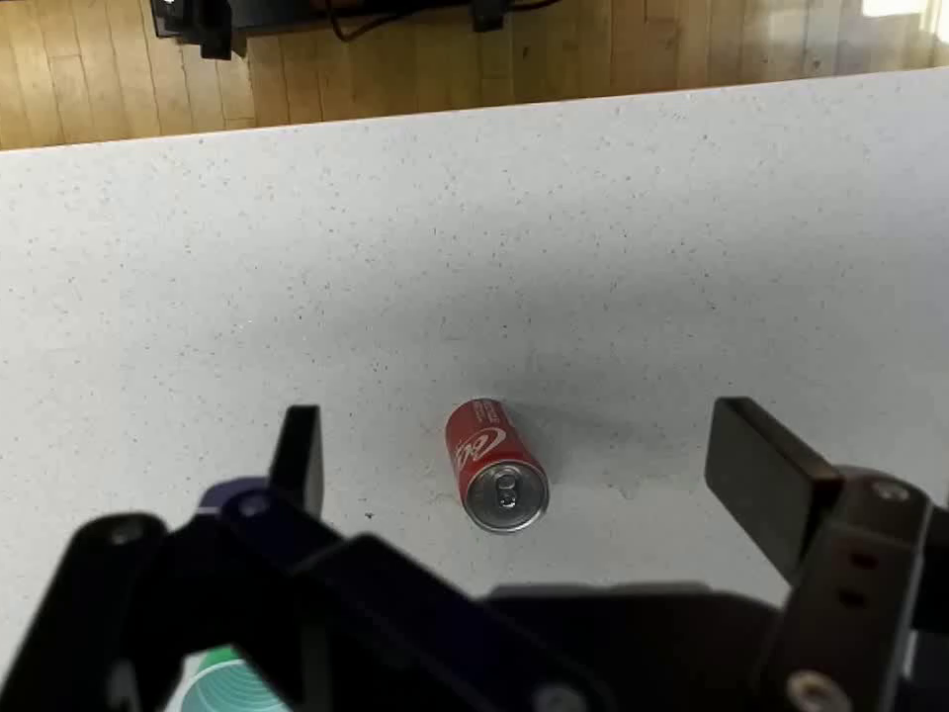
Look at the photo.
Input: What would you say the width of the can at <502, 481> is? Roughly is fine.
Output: Around 5 cm across.
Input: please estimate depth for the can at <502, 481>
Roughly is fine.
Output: Maybe 45 cm.
